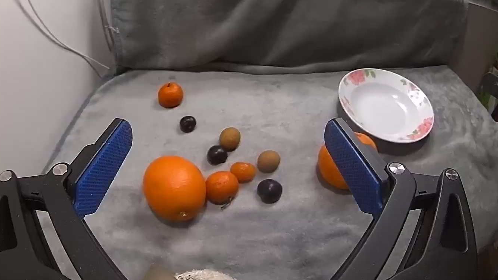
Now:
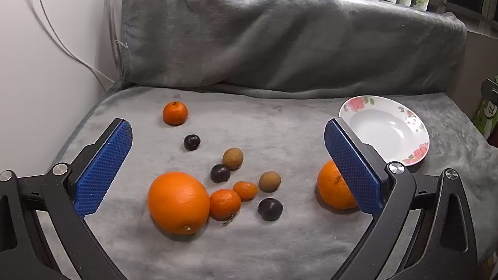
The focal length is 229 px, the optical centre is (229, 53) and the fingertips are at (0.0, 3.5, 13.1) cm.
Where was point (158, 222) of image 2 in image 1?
[154, 208]
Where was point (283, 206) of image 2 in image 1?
[282, 187]
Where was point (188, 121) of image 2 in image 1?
[183, 102]
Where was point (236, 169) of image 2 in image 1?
[234, 150]
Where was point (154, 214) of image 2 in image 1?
[149, 200]
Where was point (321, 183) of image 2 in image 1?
[322, 162]
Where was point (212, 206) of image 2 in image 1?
[208, 190]
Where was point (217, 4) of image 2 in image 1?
out of view
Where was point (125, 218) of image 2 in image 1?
[123, 206]
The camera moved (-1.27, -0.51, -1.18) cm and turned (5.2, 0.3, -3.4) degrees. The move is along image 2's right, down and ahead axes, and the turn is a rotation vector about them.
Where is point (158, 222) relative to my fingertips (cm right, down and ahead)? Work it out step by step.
In image 1: (154, 208)
Lens distortion: too large to triangulate
Estimated depth ≈ 17.3 cm
Right of the camera ≈ -7.0 cm
Down from the camera ≈ 16.8 cm
From the fingertips = (right, down, depth) − fingertips = (-7.0, 16.8, 17.3) − (0.0, 3.5, 13.1) = (-7.0, 13.3, 4.2) cm
Would closing now pinch that exact spot? no
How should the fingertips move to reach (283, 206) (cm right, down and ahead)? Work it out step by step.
In image 1: (282, 187)
Lens distortion: too large to triangulate
Estimated depth ≈ 21.3 cm
Right of the camera ≈ 6.2 cm
Down from the camera ≈ 17.5 cm
From the fingertips = (right, down, depth) − fingertips = (6.2, 17.5, 21.3) − (0.0, 3.5, 13.1) = (6.2, 14.0, 8.2) cm
Would closing now pinch that exact spot? no
